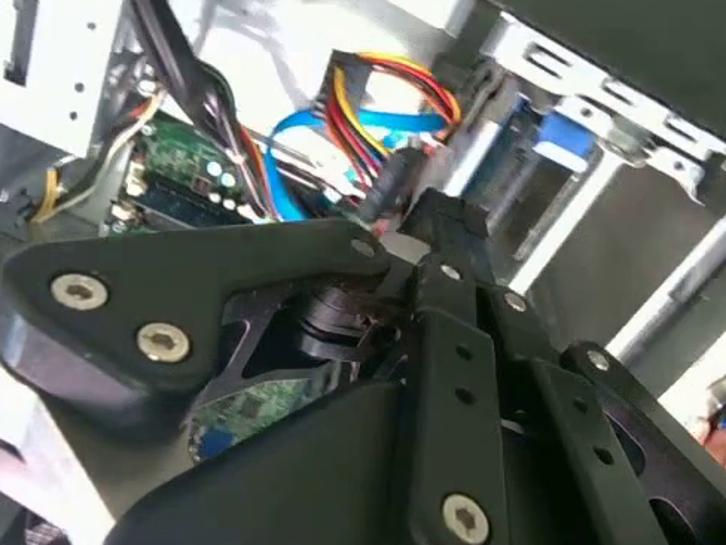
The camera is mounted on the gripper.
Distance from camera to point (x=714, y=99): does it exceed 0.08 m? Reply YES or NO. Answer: YES.
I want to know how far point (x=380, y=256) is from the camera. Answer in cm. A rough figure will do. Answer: About 11 cm.
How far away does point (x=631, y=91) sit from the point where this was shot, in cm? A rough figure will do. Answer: About 16 cm.
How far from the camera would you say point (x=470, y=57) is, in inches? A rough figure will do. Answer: About 6 in.
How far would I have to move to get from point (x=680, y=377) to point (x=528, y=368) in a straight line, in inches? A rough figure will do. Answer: About 5 in.
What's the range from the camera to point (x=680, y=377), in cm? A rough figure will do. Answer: About 21 cm.
